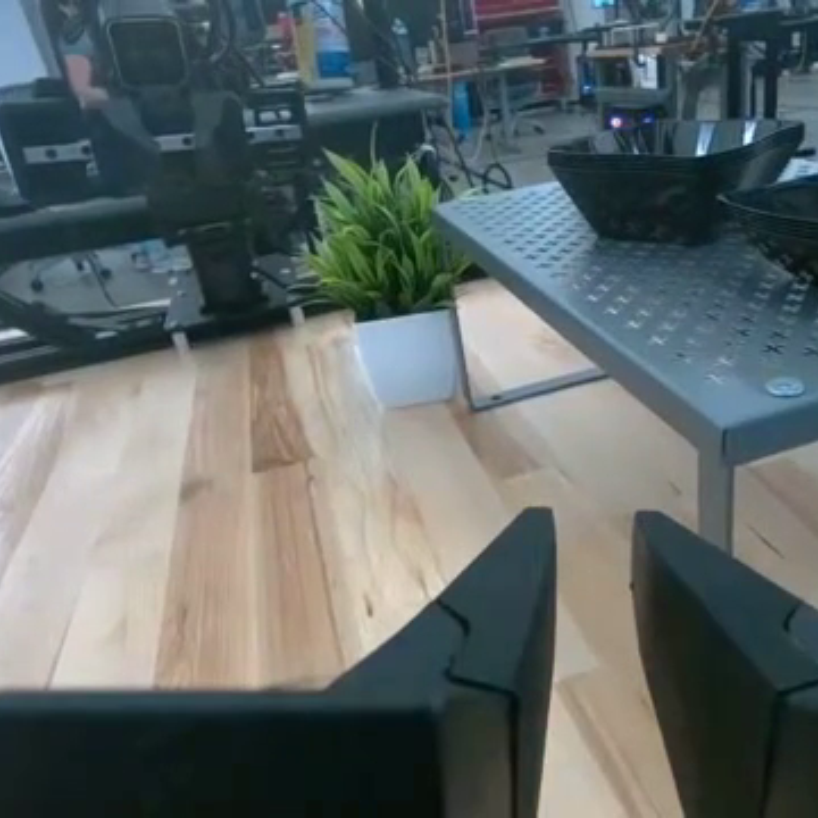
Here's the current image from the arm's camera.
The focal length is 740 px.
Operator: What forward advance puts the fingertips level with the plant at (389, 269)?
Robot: approximately 38.1 cm
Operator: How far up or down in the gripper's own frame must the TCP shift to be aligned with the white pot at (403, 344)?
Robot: 7.2 cm down
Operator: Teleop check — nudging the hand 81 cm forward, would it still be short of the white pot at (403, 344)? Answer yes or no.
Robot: no
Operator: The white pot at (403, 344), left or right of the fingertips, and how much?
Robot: 8.9 cm to the left
